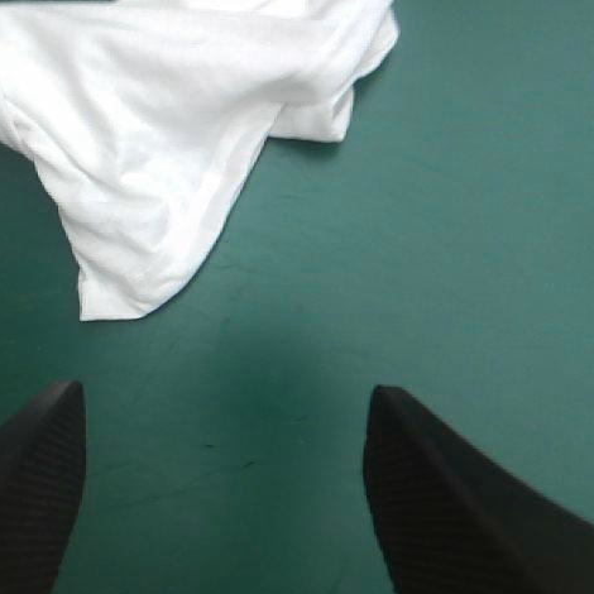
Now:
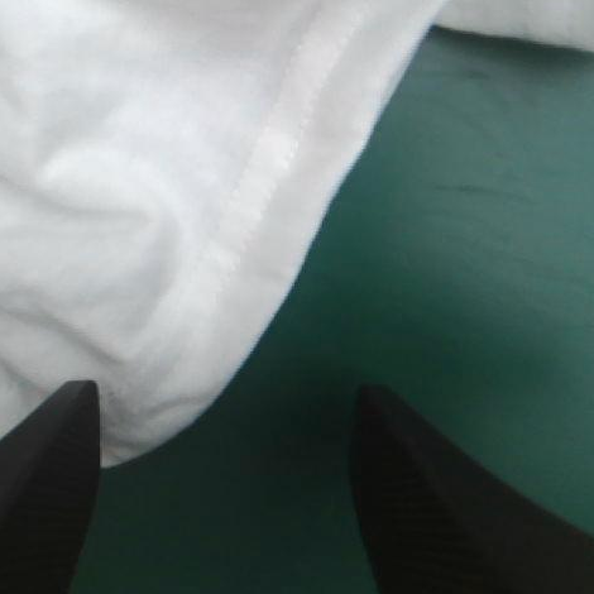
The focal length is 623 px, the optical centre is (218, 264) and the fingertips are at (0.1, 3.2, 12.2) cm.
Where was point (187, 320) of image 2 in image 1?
[175, 243]
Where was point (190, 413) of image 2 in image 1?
[176, 286]
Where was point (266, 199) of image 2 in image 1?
[207, 198]
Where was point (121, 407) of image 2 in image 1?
[148, 277]
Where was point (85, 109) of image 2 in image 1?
[138, 158]
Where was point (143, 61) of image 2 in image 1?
[160, 144]
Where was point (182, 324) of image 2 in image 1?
[173, 244]
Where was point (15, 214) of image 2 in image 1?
[105, 197]
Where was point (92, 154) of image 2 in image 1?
[139, 175]
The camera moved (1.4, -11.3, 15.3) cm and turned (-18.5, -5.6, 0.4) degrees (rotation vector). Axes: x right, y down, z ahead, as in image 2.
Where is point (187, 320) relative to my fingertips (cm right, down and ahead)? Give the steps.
Match in image 1: (175, 243)
Lens distortion: small
Without the rotation = (175, 243) rotated by (18.5, 5.6, -0.4) degrees = (235, 32)
Shift in y = 32 − 320 = -288 px
Pixels from centre = 32 − 264 = -232 px
Depth = (focal length × move down − pixels from centre × move ahead) / shift = (623 × (-11.3) − (-232) × 15.3) / (-288) = (-7039.9 − (-3549.6)) / (-288) = -3490.3 / (-288) = 12.1 cm
Right of the camera = (x − centre x) × depth / focal length = (187 − 218) × 12.1 / 623 = -0.6 cm
Down from the camera = (y − centre y) × depth / focal length = (320 − 264) × 12.1 / 623 = 1.1 cm
From the fingertips = (right, down, depth) − fingertips = (-0.6, 1.1, 12.1) − (0.1, 3.2, 12.2) = (-0.7, -2.1, -0.1) cm
Would the fingertips close on that exact spot? no
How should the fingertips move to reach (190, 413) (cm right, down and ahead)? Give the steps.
Match in image 1: (176, 286)
Lens distortion: small
Without the rotation = (176, 286) rotated by (18.5, 5.6, -0.4) degrees = (236, 80)
Shift in y = 80 − 413 = -333 px
Pixels from centre = 80 − 264 = -184 px
Depth = (focal length × move down − pixels from centre × move ahead) / shift = (623 × (-11.3) − (-184) × 15.3) / (-333) = (-7039.9 − (-2815.2)) / (-333) = -4224.7 / (-333) = 12.7 cm
Right of the camera = (x − centre x) × depth / focal length = (190 − 218) × 12.7 / 623 = -0.6 cm
Down from the camera = (y − centre y) × depth / focal length = (413 − 264) × 12.7 / 623 = 3.0 cm
From the fingertips = (right, down, depth) − fingertips = (-0.6, 3.0, 12.7) − (0.1, 3.2, 12.2) = (-0.7, -0.2, 0.5) cm
Would the fingertips close on that exact spot? yes
